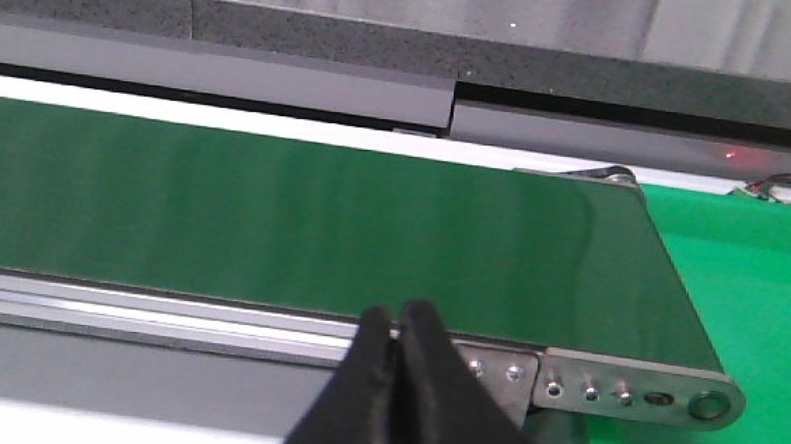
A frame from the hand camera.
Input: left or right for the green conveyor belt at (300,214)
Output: Left.
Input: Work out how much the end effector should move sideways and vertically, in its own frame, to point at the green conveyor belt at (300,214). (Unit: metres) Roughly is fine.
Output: Left by 0.05 metres, down by 0.07 metres.
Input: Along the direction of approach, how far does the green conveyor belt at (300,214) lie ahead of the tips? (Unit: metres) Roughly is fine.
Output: 0.21 metres.
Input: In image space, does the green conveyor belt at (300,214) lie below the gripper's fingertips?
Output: No.
